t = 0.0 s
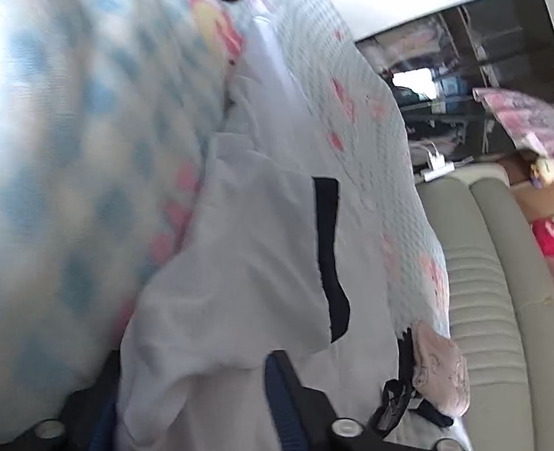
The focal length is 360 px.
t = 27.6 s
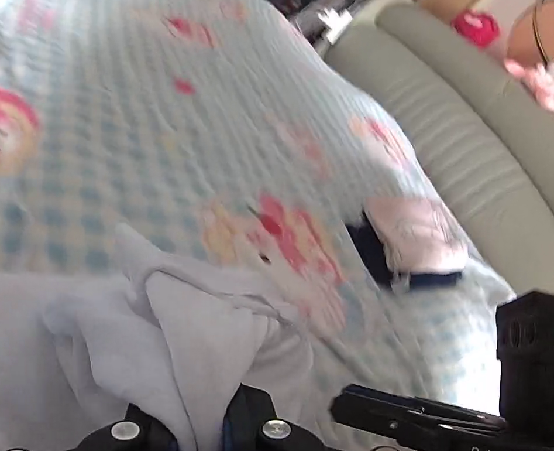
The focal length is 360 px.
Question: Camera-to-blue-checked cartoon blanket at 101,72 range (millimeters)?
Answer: 394

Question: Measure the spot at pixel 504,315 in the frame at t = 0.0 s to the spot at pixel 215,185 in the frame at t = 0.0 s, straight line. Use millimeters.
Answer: 1166

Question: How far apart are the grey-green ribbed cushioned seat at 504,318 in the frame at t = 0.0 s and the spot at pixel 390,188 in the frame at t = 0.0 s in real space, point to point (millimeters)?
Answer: 589

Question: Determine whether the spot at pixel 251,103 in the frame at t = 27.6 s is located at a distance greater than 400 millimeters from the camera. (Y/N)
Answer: Y

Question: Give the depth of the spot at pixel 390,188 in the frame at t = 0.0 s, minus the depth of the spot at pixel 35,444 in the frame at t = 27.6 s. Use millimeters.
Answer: 798

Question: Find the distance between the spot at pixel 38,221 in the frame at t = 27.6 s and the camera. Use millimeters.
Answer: 208

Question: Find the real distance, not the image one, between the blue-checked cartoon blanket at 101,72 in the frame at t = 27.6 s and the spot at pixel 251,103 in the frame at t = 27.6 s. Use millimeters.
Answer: 292

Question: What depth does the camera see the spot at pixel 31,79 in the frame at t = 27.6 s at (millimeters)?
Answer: 302

